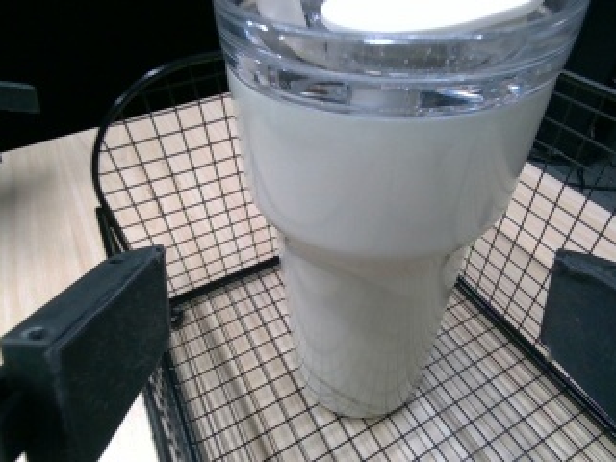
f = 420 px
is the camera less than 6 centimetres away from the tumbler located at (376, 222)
No

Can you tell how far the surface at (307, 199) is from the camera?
About 12 centimetres

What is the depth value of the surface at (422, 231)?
About 12 centimetres

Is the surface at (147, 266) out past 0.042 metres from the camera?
Yes

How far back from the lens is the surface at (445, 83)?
About 9 centimetres

